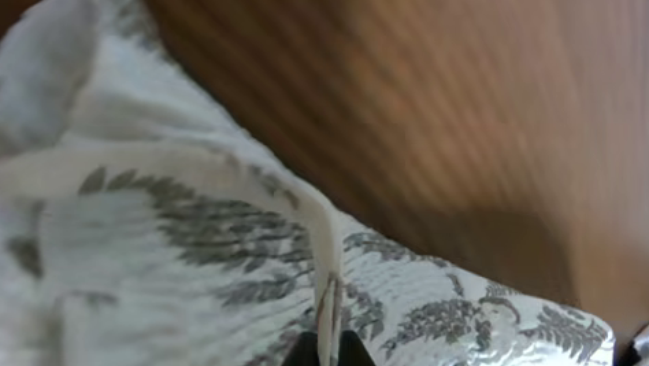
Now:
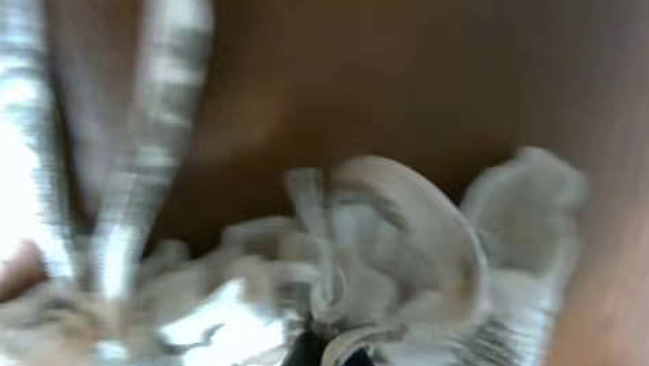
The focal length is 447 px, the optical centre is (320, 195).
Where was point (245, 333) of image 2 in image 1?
out of view
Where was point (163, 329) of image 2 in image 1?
out of view
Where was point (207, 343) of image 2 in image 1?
out of view
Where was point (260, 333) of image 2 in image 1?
out of view
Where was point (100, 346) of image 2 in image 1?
out of view
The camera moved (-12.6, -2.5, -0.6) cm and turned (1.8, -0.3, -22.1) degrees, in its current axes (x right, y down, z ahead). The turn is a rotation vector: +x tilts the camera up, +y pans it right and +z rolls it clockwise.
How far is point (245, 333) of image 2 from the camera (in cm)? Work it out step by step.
Same point in image 1: out of view, so can't triangulate
Depth ~ 9.6 cm
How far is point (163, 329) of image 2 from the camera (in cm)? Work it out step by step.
Same point in image 1: out of view, so can't triangulate
Depth ~ 9.3 cm
